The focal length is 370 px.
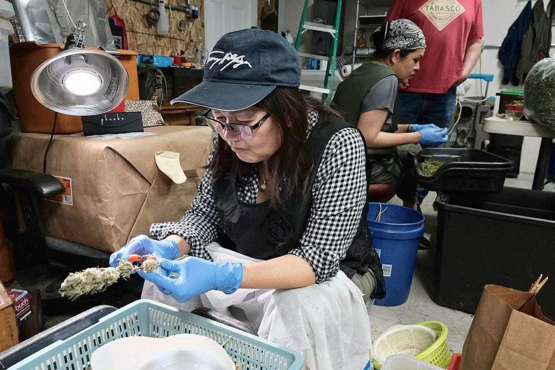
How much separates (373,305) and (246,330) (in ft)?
3.81

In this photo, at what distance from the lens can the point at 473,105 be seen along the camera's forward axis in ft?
14.1

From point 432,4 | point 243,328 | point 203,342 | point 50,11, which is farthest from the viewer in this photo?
point 432,4

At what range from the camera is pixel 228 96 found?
0.86m

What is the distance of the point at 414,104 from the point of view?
2475 millimetres

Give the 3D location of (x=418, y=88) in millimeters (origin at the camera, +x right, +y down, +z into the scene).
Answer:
(912, -627, 2415)

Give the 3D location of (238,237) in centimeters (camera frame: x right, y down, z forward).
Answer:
(-12, 16, 113)

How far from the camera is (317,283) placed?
3.20ft

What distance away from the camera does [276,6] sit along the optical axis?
5.54 m

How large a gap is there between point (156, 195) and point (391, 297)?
3.96 ft

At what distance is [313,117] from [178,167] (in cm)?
68

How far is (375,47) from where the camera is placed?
203 centimetres

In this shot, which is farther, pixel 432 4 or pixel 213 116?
pixel 432 4

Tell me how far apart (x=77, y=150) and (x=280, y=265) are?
2.90ft

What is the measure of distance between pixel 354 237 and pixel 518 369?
50cm

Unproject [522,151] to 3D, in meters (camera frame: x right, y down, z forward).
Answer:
(3.08, -0.42, 4.73)

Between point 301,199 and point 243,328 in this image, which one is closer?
point 243,328

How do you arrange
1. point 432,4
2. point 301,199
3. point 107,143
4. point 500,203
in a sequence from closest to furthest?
point 301,199 → point 107,143 → point 500,203 → point 432,4

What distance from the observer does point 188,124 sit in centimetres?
255

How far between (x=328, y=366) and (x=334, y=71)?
126 inches

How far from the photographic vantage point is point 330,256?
3.14 ft

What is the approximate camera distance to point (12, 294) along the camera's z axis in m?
1.31

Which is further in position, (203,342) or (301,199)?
(301,199)
